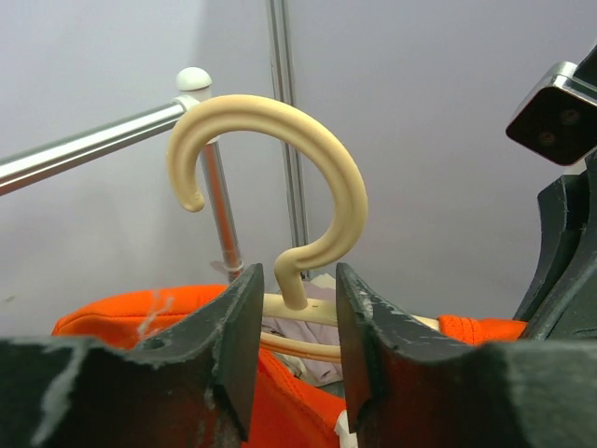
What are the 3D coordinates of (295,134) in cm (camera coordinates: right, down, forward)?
(-0.2, -2.4, 9.9)

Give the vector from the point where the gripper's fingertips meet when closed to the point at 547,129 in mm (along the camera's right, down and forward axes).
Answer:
(136, -71, 48)

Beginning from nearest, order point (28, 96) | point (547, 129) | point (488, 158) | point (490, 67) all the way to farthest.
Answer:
point (547, 129) < point (28, 96) < point (490, 67) < point (488, 158)

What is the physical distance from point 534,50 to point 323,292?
576 millimetres

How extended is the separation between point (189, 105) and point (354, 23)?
44.7cm

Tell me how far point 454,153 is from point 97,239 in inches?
22.90

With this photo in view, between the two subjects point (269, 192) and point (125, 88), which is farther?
point (269, 192)

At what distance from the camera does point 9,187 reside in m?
0.213

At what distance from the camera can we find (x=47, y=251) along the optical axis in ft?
1.476

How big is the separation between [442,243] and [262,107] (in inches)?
27.31

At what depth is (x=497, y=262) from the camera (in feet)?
2.219

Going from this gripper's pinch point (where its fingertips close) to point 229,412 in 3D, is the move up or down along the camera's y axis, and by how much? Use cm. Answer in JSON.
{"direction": "down", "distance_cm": 2.0}

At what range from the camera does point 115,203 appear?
51.1 cm

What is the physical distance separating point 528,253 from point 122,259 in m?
0.672

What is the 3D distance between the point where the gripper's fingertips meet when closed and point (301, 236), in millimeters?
787

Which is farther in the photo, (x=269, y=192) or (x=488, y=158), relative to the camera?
(x=269, y=192)

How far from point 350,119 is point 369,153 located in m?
0.077

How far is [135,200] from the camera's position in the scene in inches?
21.13

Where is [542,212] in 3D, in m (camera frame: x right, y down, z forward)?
(0.121, -0.006, 0.183)

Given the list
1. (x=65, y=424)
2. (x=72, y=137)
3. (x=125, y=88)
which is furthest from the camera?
(x=125, y=88)

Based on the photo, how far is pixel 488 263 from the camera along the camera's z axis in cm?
68.8

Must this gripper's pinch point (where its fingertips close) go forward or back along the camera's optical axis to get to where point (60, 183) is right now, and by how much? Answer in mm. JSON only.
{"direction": "forward", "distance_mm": 298}

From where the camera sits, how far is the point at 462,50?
55.3cm

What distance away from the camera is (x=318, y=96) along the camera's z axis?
0.736 m

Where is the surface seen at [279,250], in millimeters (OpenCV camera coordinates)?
(-62, 68, 908)

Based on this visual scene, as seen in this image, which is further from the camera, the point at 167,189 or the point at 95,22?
the point at 167,189

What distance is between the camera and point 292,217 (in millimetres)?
908
